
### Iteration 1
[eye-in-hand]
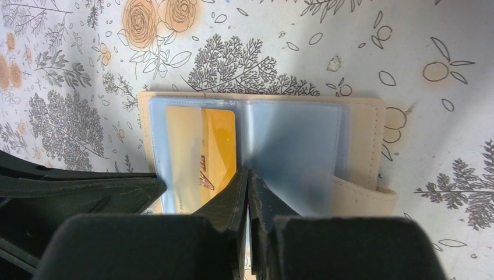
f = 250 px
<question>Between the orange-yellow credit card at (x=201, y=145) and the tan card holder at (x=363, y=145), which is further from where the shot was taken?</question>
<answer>the orange-yellow credit card</answer>

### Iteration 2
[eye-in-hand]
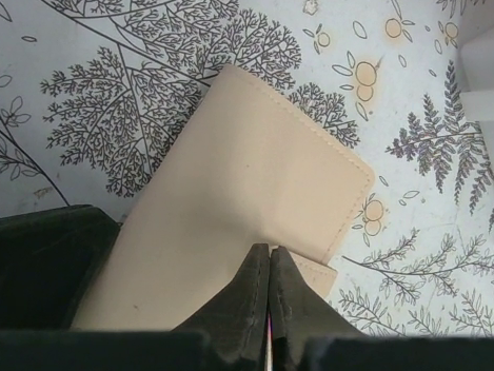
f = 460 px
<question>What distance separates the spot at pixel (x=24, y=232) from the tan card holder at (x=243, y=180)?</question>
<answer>6.7 centimeters</answer>
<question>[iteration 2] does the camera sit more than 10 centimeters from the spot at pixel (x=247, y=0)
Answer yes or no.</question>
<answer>yes</answer>

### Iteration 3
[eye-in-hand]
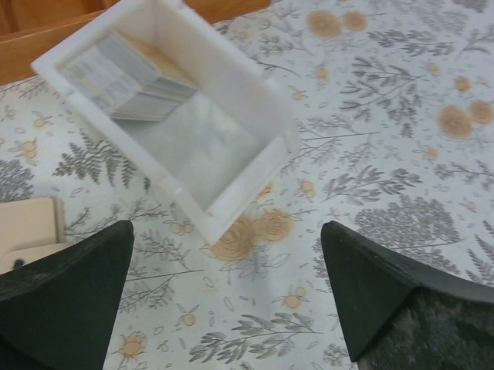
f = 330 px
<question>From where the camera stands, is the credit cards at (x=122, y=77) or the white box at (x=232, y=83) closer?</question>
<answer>the credit cards</answer>
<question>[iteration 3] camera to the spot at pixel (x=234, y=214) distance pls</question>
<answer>26.8 centimeters</answer>
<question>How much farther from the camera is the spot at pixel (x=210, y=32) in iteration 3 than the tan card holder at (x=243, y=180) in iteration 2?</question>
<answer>10.4 centimeters</answer>
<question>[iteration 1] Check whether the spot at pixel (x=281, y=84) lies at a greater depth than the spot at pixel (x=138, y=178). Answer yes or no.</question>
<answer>no</answer>
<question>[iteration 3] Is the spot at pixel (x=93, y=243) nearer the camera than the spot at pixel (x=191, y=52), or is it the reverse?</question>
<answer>the spot at pixel (x=93, y=243)</answer>
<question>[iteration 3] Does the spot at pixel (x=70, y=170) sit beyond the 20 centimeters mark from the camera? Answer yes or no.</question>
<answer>yes</answer>
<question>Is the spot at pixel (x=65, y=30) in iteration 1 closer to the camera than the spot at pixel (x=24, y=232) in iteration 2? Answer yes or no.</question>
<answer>no</answer>
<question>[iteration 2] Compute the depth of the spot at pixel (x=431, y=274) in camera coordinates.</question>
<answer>22.1 centimeters</answer>
